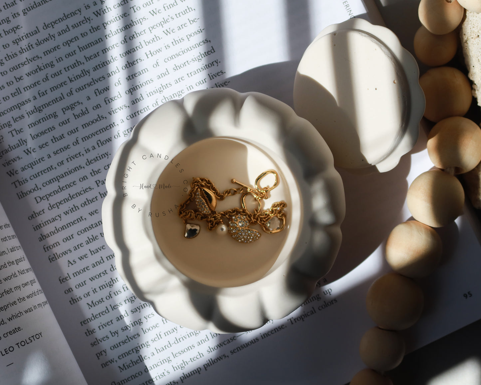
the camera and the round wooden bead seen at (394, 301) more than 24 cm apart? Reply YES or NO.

NO

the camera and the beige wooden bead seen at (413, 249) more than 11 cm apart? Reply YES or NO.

YES

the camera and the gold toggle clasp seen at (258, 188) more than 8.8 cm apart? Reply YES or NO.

YES

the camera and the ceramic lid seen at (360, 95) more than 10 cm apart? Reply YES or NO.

YES

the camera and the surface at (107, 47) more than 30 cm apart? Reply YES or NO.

NO

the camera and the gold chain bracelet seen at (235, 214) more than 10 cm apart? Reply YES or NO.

YES

